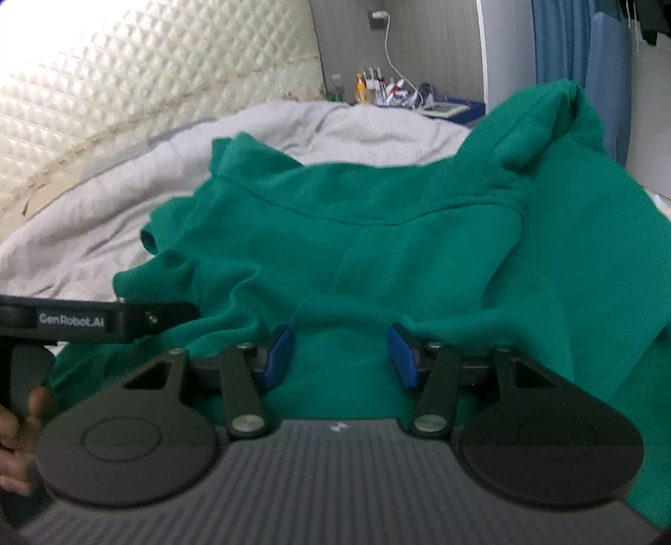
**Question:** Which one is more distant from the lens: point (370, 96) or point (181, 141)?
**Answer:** point (370, 96)

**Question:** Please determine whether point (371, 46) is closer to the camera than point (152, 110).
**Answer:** no

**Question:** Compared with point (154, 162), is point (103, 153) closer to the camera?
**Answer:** no

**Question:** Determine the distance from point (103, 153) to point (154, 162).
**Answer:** 13.7 in

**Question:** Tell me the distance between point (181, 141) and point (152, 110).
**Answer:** 12.4 in

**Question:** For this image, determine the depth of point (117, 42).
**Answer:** 19.9 in

